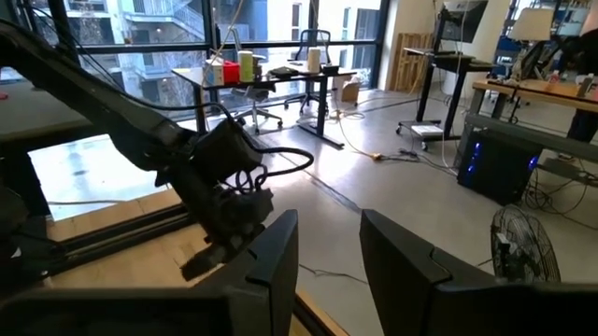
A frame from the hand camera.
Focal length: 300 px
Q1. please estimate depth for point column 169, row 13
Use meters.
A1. approx. 3.278 m

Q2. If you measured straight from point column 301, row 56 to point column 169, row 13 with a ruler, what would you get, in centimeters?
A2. approx. 165.2 cm

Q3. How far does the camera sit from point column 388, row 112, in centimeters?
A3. approx. 449.8 cm

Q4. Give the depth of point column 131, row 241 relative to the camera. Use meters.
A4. approx. 0.626 m

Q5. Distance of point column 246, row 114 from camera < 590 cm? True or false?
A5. true

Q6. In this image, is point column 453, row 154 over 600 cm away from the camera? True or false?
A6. false

